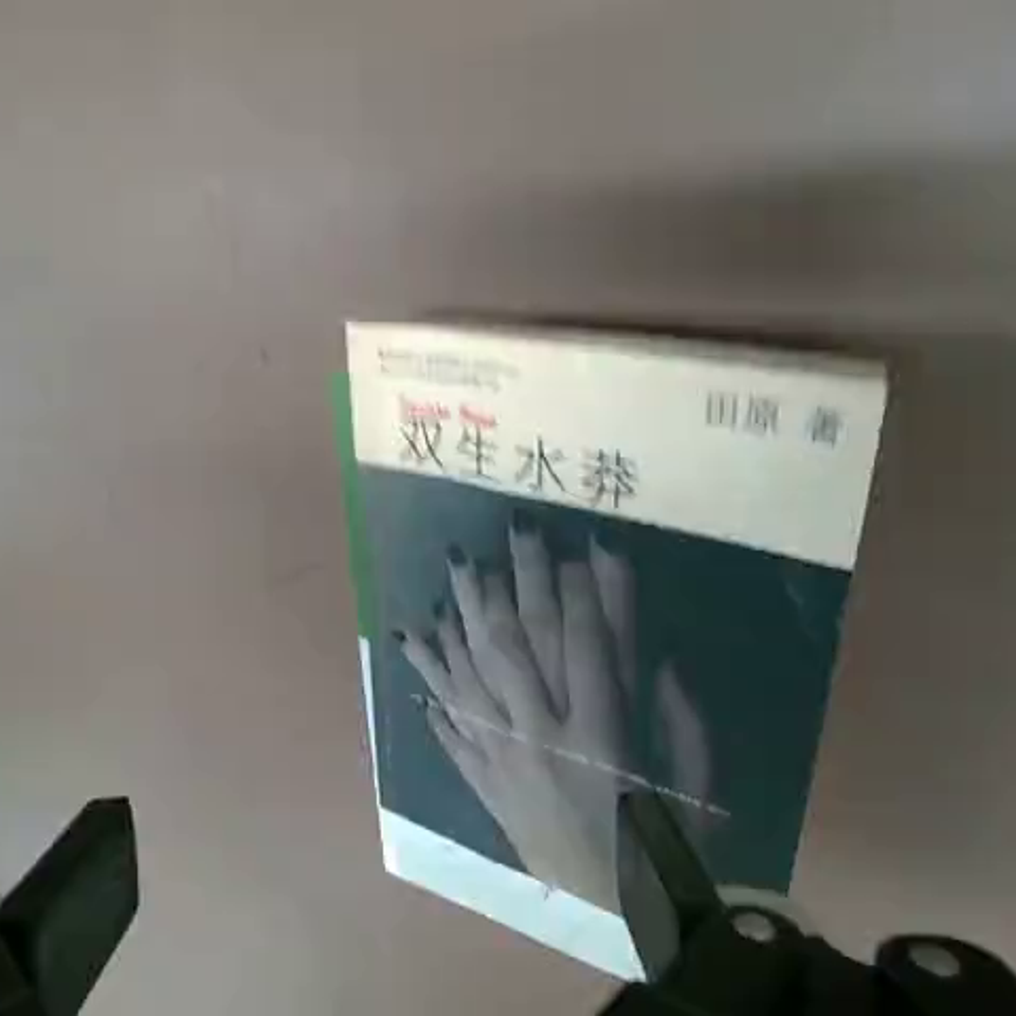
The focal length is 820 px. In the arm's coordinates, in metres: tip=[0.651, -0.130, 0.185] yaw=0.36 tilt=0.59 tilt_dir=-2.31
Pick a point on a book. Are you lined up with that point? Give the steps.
Book: at (614, 633)
Spot straight below the gripper: (608, 562)
Gap right in the picture ≈ 0.003 m
Gap up in the picture ≈ -0.025 m
Picture right, in the arm's axes = (cos(yaw), sin(yaw)) = (cos(0.36), sin(0.36)) = (0.936, 0.352)
Picture up, in the arm's axes = (-sin(yaw), cos(yaw)) = (-0.352, 0.936)
Move = gap right × picture right + gap up × picture up = 0.003 × (0.936, 0.352) + (-0.025) × (-0.352, 0.936) = (0.012, -0.022) m
New position = tip + move = (0.651, -0.130) + (0.012, -0.022) = (0.663, -0.152) m
Length of the move = √(0.012² + (-0.022)²) = 0.025 m
Lined up (within 0.02 m)? 0.025 ≥ 0.02, so no
